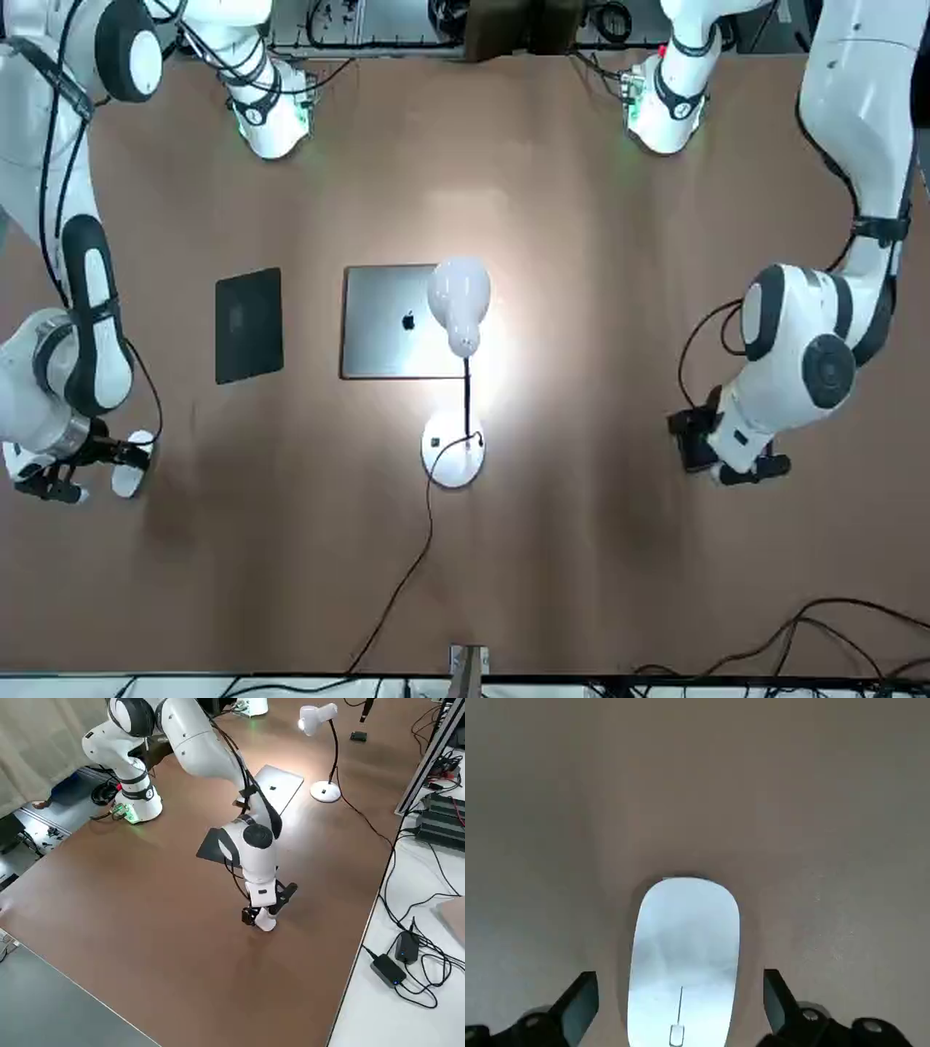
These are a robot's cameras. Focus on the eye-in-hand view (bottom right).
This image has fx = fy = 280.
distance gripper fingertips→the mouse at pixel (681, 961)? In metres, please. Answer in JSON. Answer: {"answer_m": 0.007}
